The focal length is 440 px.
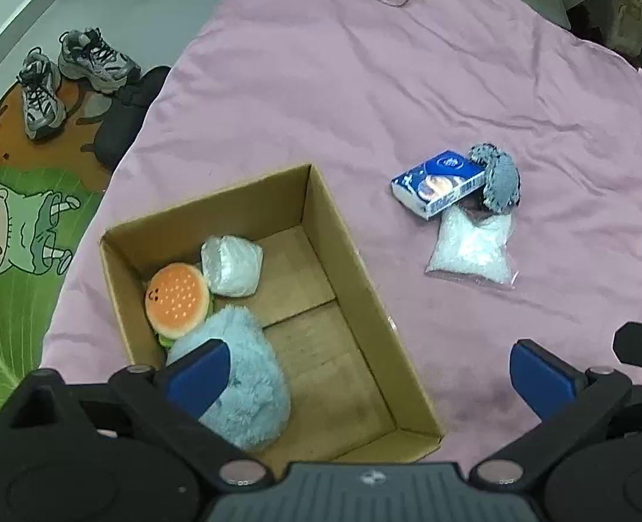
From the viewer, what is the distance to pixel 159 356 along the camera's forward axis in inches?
11.72

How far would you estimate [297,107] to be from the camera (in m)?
0.42

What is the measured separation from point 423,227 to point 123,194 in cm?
27.3

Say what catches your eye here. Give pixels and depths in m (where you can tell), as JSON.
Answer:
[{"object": "burger-shaped squishy toy", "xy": [179, 300], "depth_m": 0.307}, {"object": "blue tissue pack", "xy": [436, 183], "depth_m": 0.368}, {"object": "pink bedspread", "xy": [495, 70], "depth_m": 0.461}, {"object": "cardboard box", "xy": [353, 318]}, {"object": "fluffy blue plush", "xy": [244, 377], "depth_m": 0.266}]

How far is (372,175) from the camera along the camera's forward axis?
1.316 feet

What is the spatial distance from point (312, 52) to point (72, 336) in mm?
366

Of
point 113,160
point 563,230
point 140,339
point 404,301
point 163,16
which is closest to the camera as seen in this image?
point 140,339

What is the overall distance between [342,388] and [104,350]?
192 mm

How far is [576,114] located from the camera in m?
0.46

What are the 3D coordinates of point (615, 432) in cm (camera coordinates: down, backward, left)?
(3.7, -7.1, -6.0)

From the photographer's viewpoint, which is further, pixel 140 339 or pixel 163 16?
pixel 163 16

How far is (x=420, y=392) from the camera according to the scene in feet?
0.83

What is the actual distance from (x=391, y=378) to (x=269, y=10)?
42.2cm

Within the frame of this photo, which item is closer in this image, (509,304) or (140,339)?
(140,339)

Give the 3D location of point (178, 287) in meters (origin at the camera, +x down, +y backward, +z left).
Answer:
(0.020, -0.311, 0.105)

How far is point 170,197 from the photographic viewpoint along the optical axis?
36.9 cm

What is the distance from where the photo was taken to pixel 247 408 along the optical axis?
26.2 cm

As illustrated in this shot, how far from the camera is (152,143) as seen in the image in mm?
387
